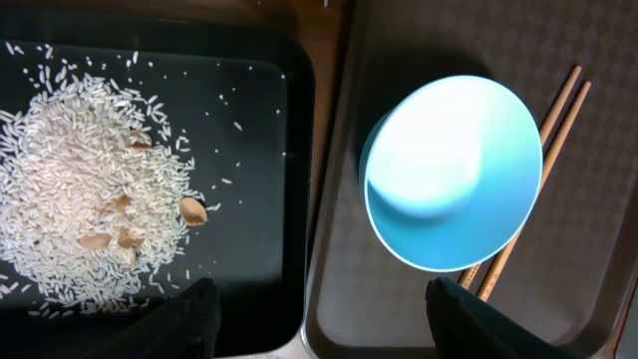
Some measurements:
<question>How far do I shift left or right to line up with the rice scraps at pixel x=90, y=189? I need it in millimeters. Digits only. Count left as positive.</question>
<answer>135</answer>
<question>Give the along-axis distance from the fingertip plane to the bowl at pixel x=454, y=171. I need it in millimeters. Digits only.</question>
<answer>149</answer>
<question>After a 270 mm push forward along its pointing axis, is the end effector still shy of the chopsticks at pixel x=558, y=105?</question>
<answer>no</answer>
